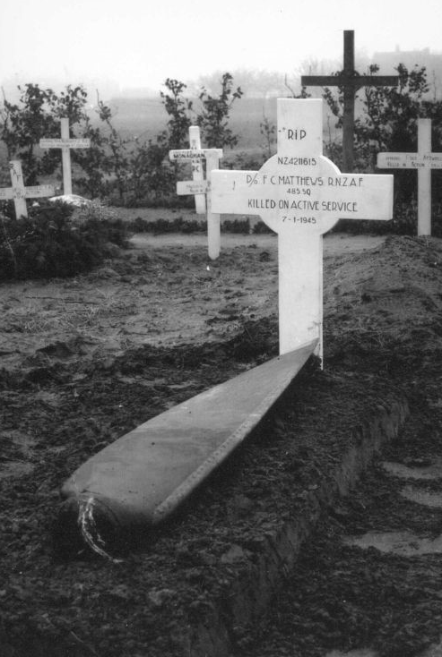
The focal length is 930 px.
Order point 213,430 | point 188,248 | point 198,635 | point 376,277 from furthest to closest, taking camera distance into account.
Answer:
point 188,248, point 376,277, point 213,430, point 198,635

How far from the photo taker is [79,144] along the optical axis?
14423mm

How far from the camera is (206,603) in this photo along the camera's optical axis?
8.91 feet

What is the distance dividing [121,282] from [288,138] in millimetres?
4454

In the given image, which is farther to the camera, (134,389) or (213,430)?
(134,389)

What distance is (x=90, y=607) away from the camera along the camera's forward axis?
8.83ft

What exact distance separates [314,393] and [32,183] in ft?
39.5

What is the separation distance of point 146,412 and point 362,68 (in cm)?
3680

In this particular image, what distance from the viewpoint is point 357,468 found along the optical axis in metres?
4.07

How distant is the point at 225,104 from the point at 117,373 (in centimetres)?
1238

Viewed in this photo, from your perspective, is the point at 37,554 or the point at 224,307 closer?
the point at 37,554

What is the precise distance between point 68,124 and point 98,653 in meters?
14.0

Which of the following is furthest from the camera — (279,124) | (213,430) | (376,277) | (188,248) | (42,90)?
(42,90)

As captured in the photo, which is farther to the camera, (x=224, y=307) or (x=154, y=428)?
(x=224, y=307)

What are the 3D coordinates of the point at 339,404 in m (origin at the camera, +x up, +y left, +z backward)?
(-0.37, -0.58, -4.56)

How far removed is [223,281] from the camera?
893cm

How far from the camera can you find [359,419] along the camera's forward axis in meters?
4.35

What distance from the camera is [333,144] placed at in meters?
16.0

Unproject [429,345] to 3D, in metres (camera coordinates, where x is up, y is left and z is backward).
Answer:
(-0.11, -1.29, -5.75)

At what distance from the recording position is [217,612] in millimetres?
2737

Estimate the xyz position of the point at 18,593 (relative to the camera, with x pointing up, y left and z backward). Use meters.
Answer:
(-0.79, 0.60, -2.76)

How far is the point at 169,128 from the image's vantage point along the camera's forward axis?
670 inches

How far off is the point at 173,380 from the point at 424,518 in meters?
2.05
